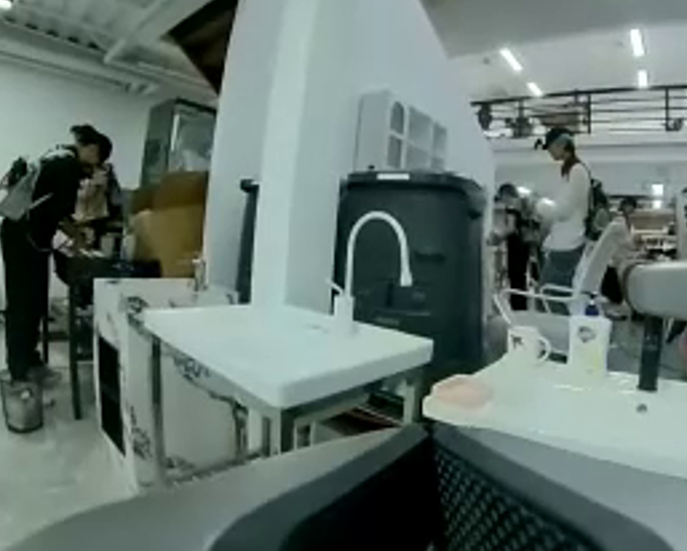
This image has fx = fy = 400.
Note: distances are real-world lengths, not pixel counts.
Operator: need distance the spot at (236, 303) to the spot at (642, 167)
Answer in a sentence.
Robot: The Euclidean distance from the spot at (236, 303) to the spot at (642, 167) measures 616 cm.
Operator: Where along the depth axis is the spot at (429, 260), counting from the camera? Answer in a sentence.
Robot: From the viewpoint of this photo, the spot at (429, 260) is 147 cm away.
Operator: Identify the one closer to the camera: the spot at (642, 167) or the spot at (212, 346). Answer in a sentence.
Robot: From the camera's viewpoint, the closer of the spot at (642, 167) and the spot at (212, 346) is the spot at (212, 346).
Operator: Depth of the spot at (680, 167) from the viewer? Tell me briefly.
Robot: The scene depth at the spot at (680, 167) is 456 cm.
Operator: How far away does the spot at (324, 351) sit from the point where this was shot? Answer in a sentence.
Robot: In camera coordinates, the spot at (324, 351) has a depth of 92 cm.
